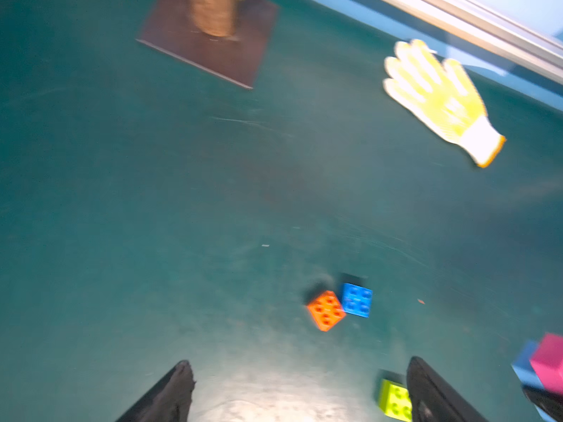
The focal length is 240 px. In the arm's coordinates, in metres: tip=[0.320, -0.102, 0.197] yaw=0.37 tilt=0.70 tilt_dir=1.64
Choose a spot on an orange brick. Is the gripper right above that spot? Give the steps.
Orange brick: pixel (326, 310)
Spot straight below the gripper: (261, 301)
Error right in the picture ~ 0.074 m
Error up in the picture ~ -0.009 m
Picture right, in the arm's axes = (cos(yaw), sin(yaw)) = (cos(0.37), sin(0.37)) = (0.932, 0.362)
Picture up, in the arm's axes = (-sin(yaw), cos(yaw)) = (-0.362, 0.932)
Move = error right * picture right + error up * picture up = 0.074 * (0.932, 0.362) + (-0.009) * (-0.362, 0.932) = (0.072, 0.018) m
Target = tip + move = (0.320, -0.102) + (0.072, 0.018) = (0.392, -0.084) m
Distance to move = sqrt(0.072**2 + 0.018**2) = 0.074 m
Lined up (within 0.02 m)? 0.074 >= 0.02, so no
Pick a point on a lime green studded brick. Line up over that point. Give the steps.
Lime green studded brick: pixel (394, 400)
Spot straight below the gripper: (261, 301)
Error right in the picture ~ 0.154 m
Error up in the picture ~ -0.105 m
Picture right, in the arm's axes = (cos(yaw), sin(yaw)) = (cos(0.37), sin(0.37)) = (0.932, 0.362)
Picture up, in the arm's axes = (-sin(yaw), cos(yaw)) = (-0.362, 0.932)
Move = error right * picture right + error up * picture up = 0.154 * (0.932, 0.362) + (-0.105) * (-0.362, 0.932) = (0.182, -0.042) m
Target = tip + move = (0.320, -0.102) + (0.182, -0.042) = (0.502, -0.144) m
Distance to move = sqrt(0.182**2 + (-0.042)**2) = 0.187 m
Lined up before moving (within 0.02 m)? 0.187 >= 0.02, so no
